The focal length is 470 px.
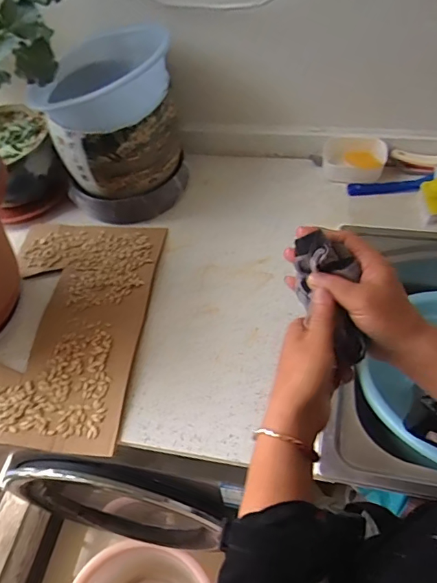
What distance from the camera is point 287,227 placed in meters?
0.805

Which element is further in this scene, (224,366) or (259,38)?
(259,38)

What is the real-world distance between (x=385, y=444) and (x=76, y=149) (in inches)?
23.90

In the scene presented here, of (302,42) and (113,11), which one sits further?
(302,42)

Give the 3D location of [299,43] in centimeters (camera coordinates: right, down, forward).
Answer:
(14.5, -44.2, 88.5)

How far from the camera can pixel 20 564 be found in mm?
1155

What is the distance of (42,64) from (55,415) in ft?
1.593

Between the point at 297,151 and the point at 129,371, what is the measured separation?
52.3 centimetres

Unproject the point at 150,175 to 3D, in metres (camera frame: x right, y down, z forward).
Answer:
(-0.112, -0.189, 0.785)

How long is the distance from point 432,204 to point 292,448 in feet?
1.784

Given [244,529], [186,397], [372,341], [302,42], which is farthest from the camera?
[302,42]

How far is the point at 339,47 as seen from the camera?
89.4 cm

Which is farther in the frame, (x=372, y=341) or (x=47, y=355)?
(x=47, y=355)

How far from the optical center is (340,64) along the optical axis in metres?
0.941

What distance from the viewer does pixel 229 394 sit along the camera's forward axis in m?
0.611

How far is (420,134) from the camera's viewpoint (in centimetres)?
84.1

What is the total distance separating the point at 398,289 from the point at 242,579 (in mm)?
276

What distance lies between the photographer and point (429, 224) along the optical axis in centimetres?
77.0

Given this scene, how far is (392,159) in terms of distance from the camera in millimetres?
861

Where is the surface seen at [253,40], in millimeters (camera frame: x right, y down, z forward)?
(58, -425, 839)

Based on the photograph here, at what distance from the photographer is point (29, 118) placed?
0.852 m

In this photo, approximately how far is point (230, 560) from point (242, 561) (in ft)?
0.035

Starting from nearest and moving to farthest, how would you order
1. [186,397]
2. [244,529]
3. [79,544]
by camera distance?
1. [244,529]
2. [186,397]
3. [79,544]
